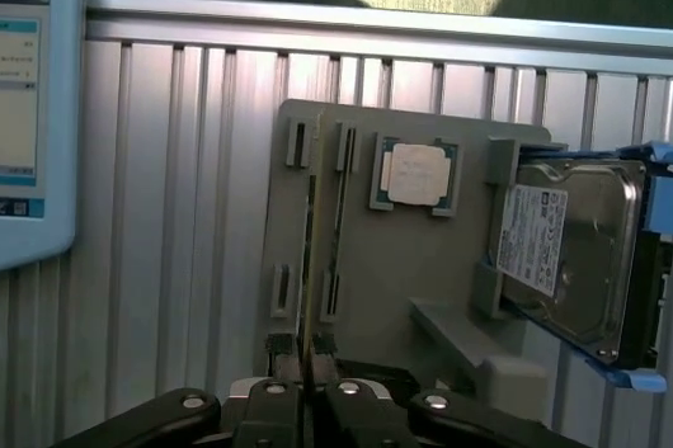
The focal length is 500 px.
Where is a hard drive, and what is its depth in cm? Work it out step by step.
Position in the image: (579, 260)
Endpoints: (577, 159), (577, 347)
Size in pixels = 347 - 159 = 188 px
Actual size ~ 10.3 cm
Distance = focal length * actual size / size in pixels = 500 * 10.3 / 188 = 27.4 cm
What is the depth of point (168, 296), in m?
0.389
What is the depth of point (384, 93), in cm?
38.5
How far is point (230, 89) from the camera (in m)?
0.387
